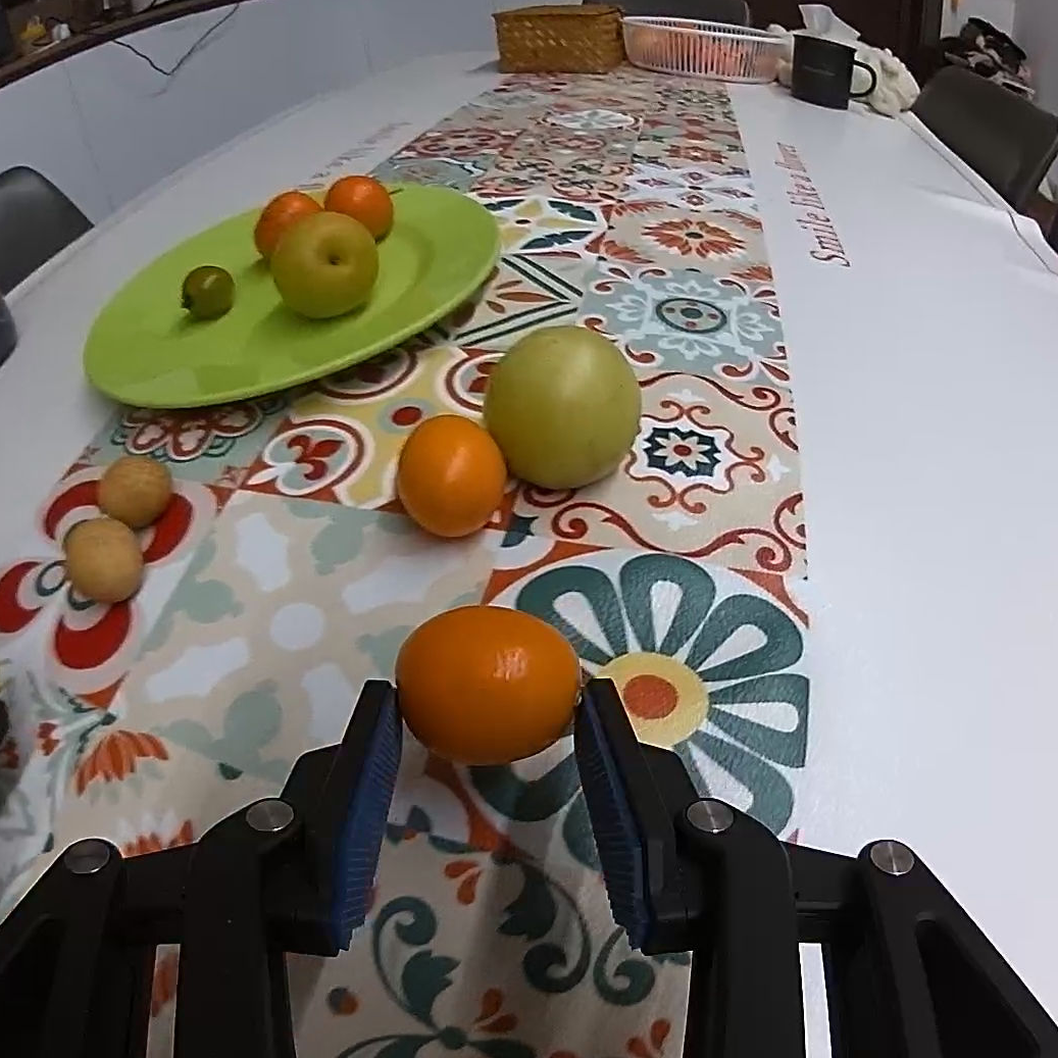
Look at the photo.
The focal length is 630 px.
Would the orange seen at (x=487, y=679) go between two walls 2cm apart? no
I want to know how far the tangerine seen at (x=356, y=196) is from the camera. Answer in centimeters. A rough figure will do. Looks like 30cm.
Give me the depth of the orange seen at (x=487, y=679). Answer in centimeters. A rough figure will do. Depth: 11cm.
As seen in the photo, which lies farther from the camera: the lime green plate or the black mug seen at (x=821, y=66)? the black mug
